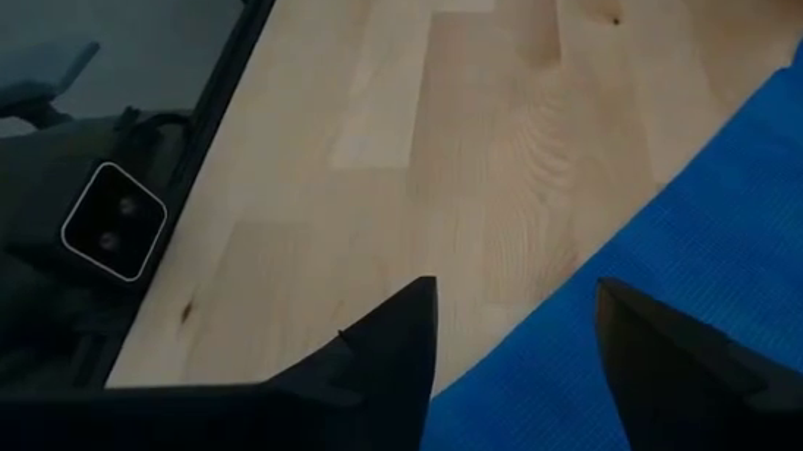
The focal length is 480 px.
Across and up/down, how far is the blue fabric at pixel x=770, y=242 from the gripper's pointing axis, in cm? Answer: It's 12.9 cm right and 3.4 cm down in the gripper's frame.
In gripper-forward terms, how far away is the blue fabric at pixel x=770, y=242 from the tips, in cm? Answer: Around 10.7 cm forward.
